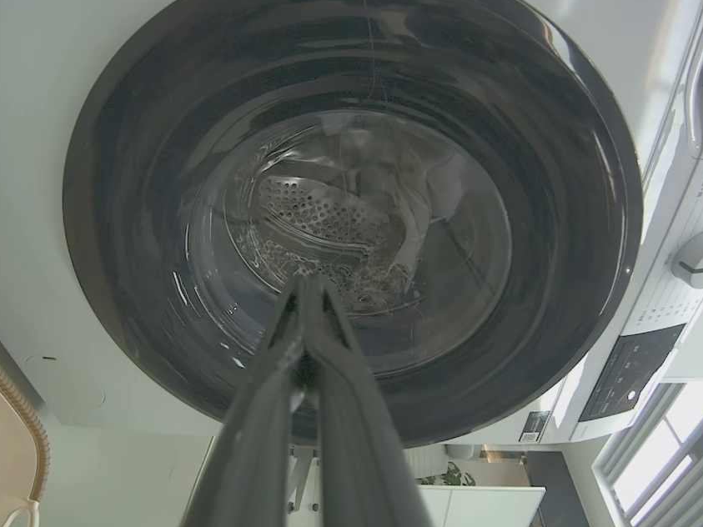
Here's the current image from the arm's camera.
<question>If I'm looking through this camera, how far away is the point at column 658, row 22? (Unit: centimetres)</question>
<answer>29.2 cm</answer>
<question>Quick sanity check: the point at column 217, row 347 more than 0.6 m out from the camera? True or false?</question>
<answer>false</answer>
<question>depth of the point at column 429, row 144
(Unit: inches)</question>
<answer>13.6 in</answer>
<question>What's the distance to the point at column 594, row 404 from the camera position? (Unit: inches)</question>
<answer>22.6 in</answer>
